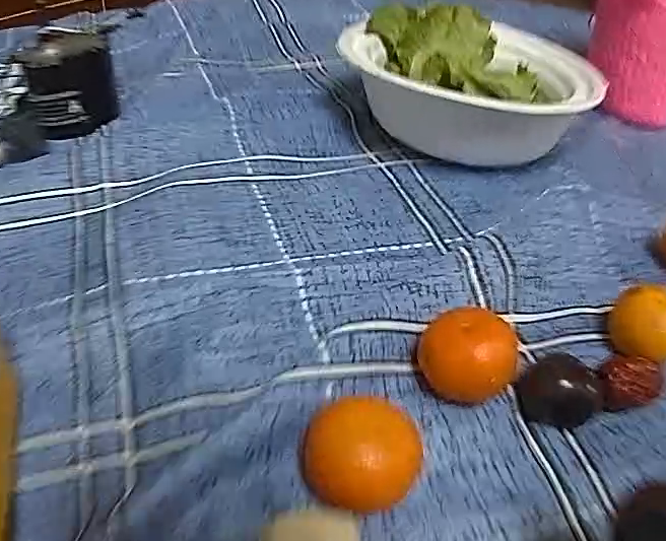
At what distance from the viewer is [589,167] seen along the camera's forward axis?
1.117ft

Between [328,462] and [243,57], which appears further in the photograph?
[243,57]

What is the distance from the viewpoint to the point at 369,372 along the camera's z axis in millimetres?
212

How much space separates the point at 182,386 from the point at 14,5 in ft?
3.37

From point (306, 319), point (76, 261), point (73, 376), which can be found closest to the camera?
point (73, 376)

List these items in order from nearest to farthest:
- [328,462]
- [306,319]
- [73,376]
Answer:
[328,462] < [73,376] < [306,319]

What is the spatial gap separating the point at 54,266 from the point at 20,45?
0.35m

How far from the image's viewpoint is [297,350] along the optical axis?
218 millimetres

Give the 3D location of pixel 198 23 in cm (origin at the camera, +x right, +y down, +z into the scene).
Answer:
(-10.5, -21.0, 48.3)

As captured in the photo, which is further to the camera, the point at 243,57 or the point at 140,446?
the point at 243,57

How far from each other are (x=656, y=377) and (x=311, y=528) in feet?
0.48

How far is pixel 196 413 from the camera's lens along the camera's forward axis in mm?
196

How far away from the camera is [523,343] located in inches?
9.13

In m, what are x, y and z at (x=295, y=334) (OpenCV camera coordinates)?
(-0.013, 0.023, 0.225)

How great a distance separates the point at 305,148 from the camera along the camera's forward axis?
334 mm

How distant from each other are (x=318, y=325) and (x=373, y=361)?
0.03 metres

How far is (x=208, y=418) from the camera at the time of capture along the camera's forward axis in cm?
19.4

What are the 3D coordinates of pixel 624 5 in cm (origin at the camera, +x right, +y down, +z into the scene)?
(19.5, -19.1, 36.6)

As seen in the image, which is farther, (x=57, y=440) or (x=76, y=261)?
(x=76, y=261)

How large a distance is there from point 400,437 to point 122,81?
0.34 meters

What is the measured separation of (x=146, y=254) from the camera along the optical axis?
26.0 cm

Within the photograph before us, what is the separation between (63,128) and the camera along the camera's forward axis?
34.8 centimetres

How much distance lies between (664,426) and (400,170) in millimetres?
183
